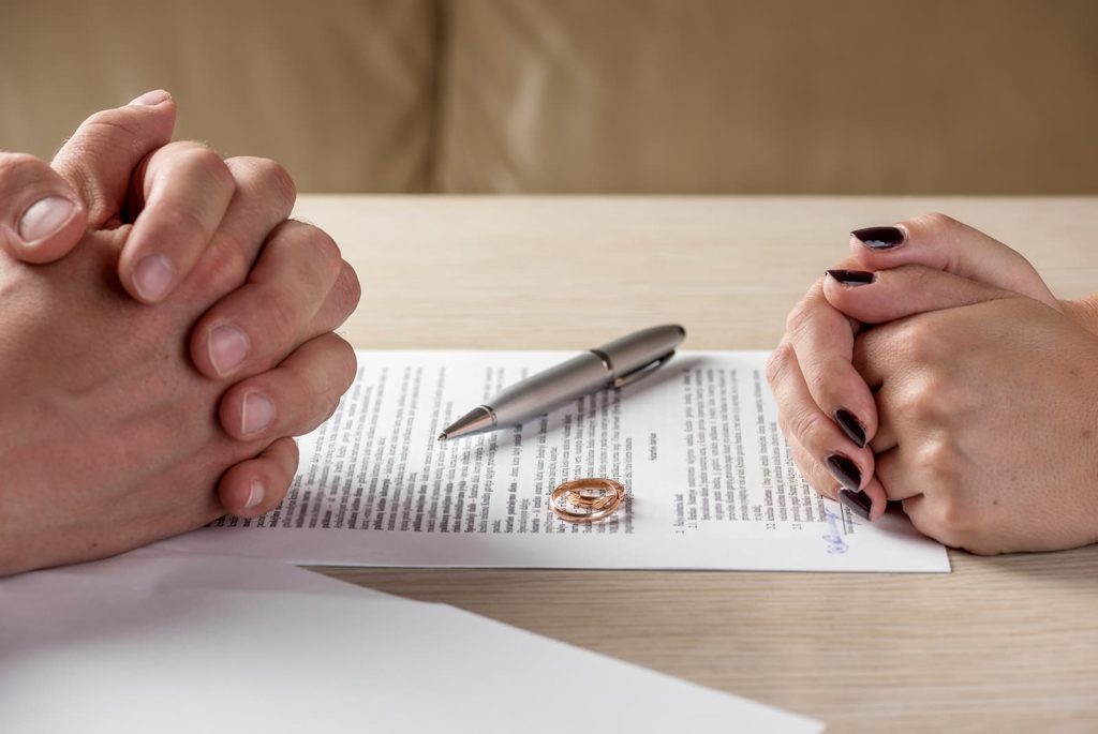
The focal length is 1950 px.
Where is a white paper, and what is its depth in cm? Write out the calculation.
Position in the image: (513, 472)
Edge pixels: (167, 543), (941, 549)
Size in the image = sqrt((941 - 167)**2 + (549 - 543)**2) = 774 px
Actual size ~ 23.1 cm
Distance from the camera = focal length * actual size / size in the image = 1950 * 23.1 / 774 = 58.2 cm
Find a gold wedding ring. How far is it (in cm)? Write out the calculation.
Position in the image: (587, 499)
Edge pixels: (549, 505), (624, 494)
Size in the image = sqrt((624 - 549)**2 + (505 - 494)**2) = 76 px
Actual size ~ 2.2 cm
Distance from the camera = focal length * actual size / size in the image = 1950 * 2.2 / 76 = 56.4 cm
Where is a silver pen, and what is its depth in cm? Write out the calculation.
Position in the image: (573, 378)
Edge pixels: (439, 436), (684, 332)
Size in the image = sqrt((684 - 439)**2 + (436 - 332)**2) = 266 px
Actual size ~ 8.7 cm
Distance from the camera = focal length * actual size / size in the image = 1950 * 8.7 / 266 = 63.8 cm
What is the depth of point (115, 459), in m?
0.53
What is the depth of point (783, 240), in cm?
78.6
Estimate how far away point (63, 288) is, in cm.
53.3
